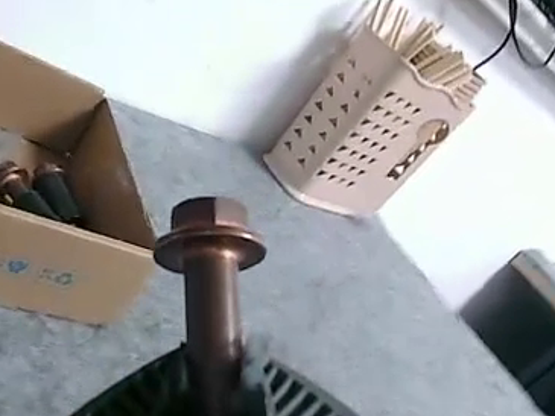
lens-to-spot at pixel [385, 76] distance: 639 mm
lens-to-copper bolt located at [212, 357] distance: 114 mm
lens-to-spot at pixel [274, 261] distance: 516 mm
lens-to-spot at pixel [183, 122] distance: 628 mm
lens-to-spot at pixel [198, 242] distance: 115 mm
